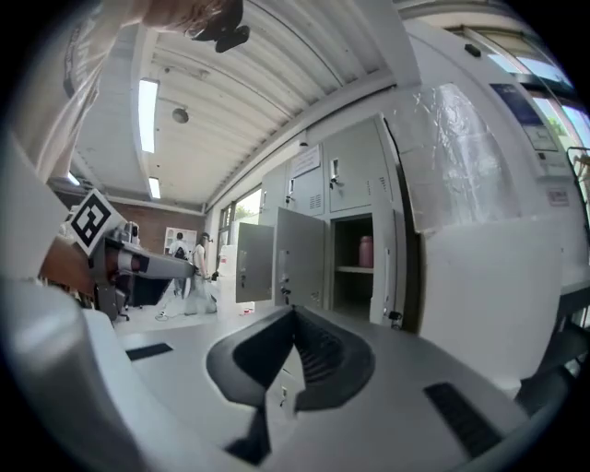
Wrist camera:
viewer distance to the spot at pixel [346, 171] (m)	0.57
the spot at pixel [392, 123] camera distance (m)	0.46
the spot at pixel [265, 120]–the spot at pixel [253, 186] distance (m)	1.43
